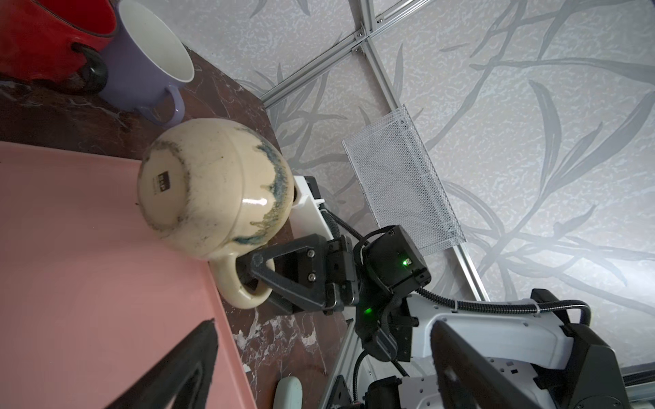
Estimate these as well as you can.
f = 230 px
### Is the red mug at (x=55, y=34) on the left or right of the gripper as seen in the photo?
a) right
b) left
b) left

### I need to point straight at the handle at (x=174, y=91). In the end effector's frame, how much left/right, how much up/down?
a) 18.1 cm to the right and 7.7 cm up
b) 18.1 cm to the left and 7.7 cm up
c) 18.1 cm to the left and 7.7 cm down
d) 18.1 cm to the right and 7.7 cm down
b) 18.1 cm to the left and 7.7 cm up

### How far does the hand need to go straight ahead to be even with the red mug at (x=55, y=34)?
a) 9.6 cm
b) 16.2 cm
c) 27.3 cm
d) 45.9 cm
b) 16.2 cm

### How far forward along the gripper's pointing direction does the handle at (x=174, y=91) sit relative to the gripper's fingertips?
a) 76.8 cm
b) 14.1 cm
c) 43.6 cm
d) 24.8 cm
d) 24.8 cm

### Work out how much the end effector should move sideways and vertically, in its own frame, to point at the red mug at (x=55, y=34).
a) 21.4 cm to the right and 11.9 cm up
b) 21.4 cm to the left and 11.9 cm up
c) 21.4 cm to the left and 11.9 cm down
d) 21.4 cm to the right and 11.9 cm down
b) 21.4 cm to the left and 11.9 cm up

